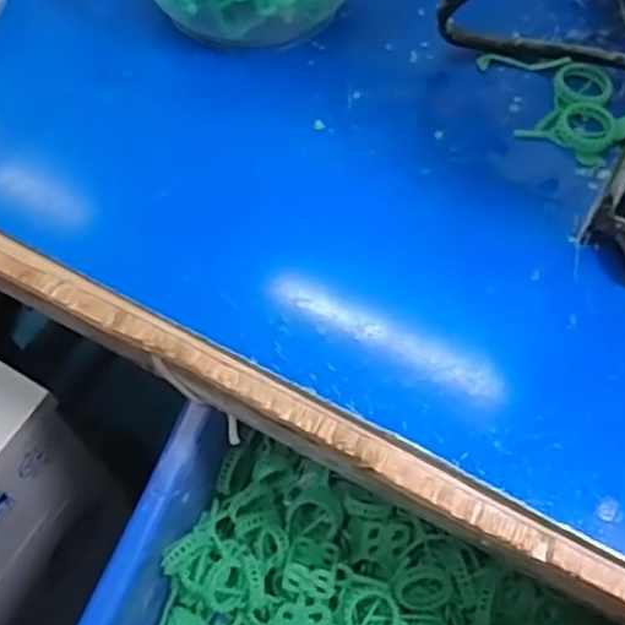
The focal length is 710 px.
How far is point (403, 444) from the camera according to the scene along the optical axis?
243 millimetres

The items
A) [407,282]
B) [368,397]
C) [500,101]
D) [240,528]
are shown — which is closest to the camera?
[368,397]

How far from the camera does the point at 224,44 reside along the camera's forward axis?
336mm

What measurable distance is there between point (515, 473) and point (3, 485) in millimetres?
314

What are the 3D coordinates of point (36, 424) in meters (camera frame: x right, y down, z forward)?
(-0.163, 0.065, 0.421)

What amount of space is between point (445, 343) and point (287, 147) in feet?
0.367

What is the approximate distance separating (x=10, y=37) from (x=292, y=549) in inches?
11.17

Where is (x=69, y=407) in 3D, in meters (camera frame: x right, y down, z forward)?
(-0.338, 0.131, 0.994)

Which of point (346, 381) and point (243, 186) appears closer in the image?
point (346, 381)

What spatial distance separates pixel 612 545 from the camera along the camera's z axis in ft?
0.747

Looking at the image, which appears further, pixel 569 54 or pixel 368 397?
pixel 569 54

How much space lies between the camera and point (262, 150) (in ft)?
1.008

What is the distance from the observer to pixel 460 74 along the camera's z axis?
1.076 feet

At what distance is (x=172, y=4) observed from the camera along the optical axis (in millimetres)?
317

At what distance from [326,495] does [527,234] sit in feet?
0.518

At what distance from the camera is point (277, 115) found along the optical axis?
316mm

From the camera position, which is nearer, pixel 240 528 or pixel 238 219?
pixel 238 219

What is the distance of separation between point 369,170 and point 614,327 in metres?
0.114

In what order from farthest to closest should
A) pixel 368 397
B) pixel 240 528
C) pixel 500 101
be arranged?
pixel 240 528, pixel 500 101, pixel 368 397

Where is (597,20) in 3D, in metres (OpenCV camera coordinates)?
(0.140, -0.144, 0.344)

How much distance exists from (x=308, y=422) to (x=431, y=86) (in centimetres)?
17.0

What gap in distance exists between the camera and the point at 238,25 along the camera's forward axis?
0.322 m

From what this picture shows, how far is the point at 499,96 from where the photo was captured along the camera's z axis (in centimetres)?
32.0
